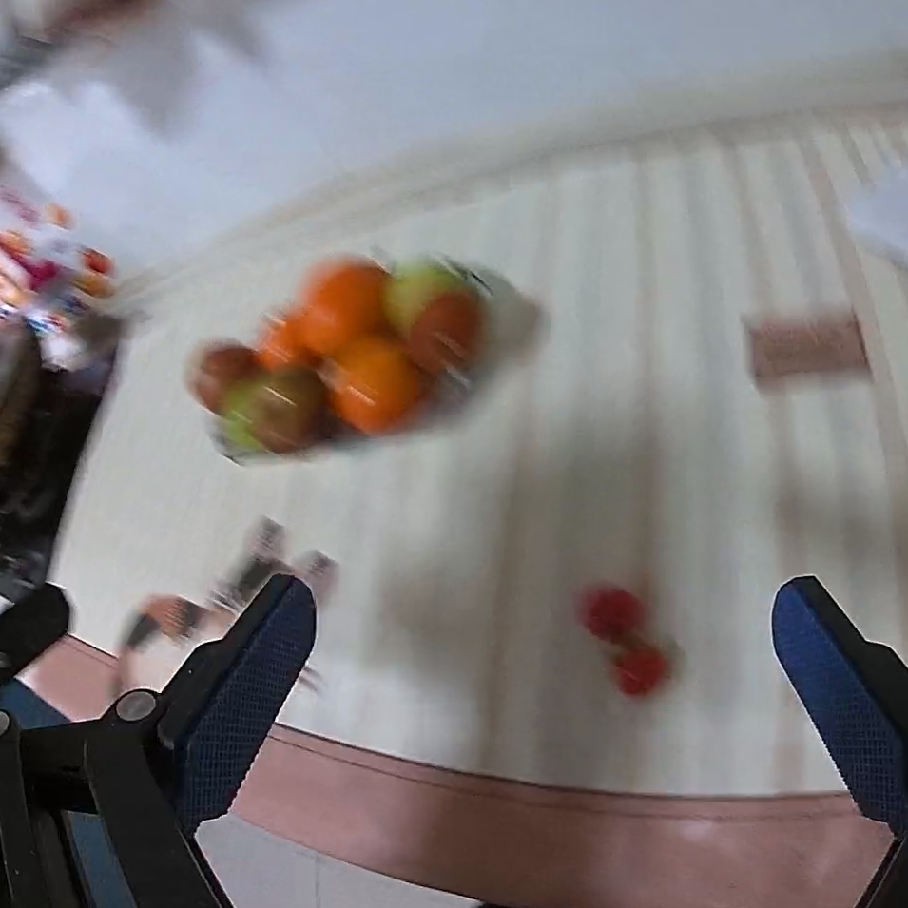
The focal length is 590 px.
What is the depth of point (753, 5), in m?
0.348
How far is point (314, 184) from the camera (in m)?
0.545
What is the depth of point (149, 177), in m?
0.515
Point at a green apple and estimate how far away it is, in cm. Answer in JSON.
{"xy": [415, 283], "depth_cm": 39.6}
